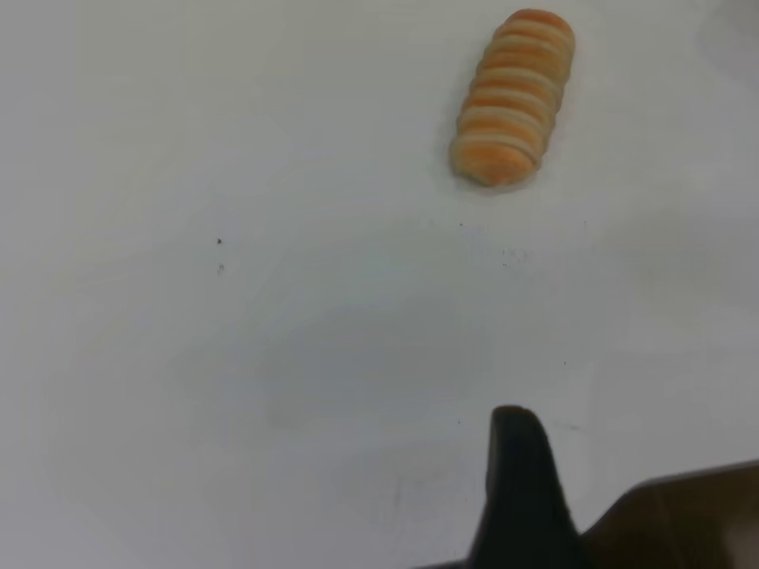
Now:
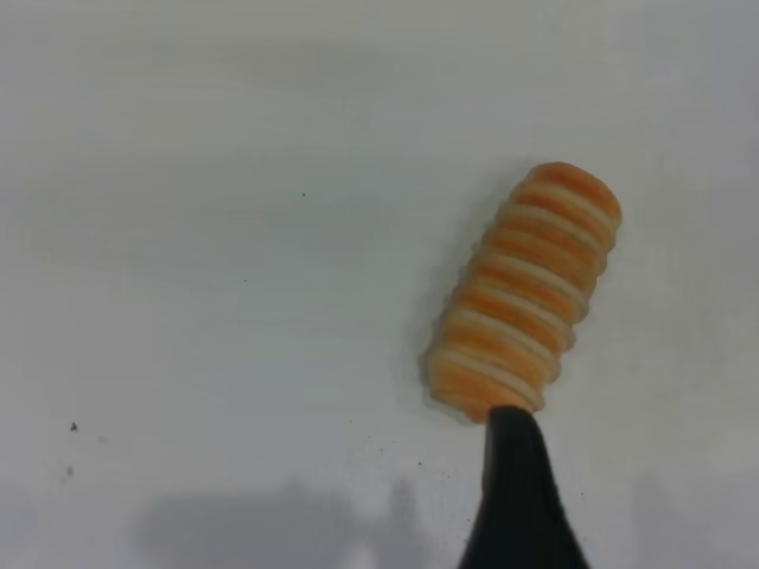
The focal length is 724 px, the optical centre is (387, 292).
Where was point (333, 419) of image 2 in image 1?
[397, 205]
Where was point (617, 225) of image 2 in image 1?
[572, 42]
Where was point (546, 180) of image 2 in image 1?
[515, 19]
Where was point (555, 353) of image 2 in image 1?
[541, 123]
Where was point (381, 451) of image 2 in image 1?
[433, 218]
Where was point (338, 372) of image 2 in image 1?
[396, 180]
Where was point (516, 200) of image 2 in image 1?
[495, 35]
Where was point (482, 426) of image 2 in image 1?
[499, 190]
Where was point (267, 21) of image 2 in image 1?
out of view
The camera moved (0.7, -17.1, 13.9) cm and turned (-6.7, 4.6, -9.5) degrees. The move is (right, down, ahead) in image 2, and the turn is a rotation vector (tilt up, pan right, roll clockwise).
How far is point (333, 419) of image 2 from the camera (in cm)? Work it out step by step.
In image 1: (397, 205)
Lens distortion: small
Without the rotation = (397, 205) rotated by (6.7, -4.6, 9.5) degrees = (360, 116)
Parallax in y = 116 − 419 = -303 px
Pixels from centre = 116 − 292 = -176 px
Depth = (focal length × move down − pixels from centre × move ahead) ÷ parallax = (724 × (-17.1) − (-176) × 13.9) ÷ (-303) = (-12380.4 − (-2446.4)) ÷ (-303) = -9934 ÷ (-303) = 32.8 cm
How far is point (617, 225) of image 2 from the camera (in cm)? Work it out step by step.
In image 1: (572, 42)
Lens distortion: small
Without the rotation = (572, 42) rotated by (6.7, -4.6, 9.5) degrees = (565, -20)
Parallax in y = -20 − 225 = -245 px
Pixels from centre = -20 − 292 = -312 px
Depth = (focal length × move down − pixels from centre × move ahead) ÷ parallax = (724 × (-17.1) − (-312) × 13.9) ÷ (-245) = (-12380.4 − (-4336.8)) ÷ (-245) = -8043.6 ÷ (-245) = 32.8 cm
